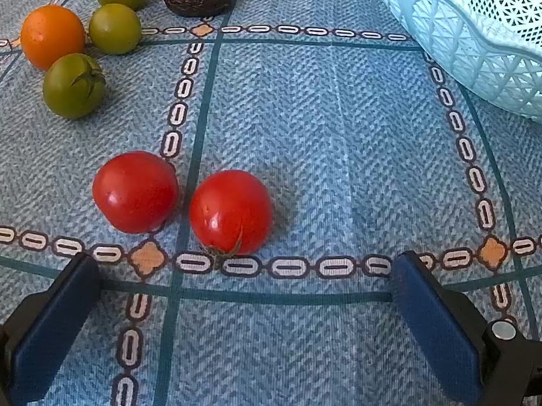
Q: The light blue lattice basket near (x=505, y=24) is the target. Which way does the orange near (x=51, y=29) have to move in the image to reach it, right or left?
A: Right
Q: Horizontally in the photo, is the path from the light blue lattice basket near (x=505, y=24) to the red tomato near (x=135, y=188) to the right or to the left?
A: Left
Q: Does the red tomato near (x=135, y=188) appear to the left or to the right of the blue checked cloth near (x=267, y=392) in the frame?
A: Left
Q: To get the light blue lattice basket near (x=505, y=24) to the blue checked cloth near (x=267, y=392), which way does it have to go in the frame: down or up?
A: Down
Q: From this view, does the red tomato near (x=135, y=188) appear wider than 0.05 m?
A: No
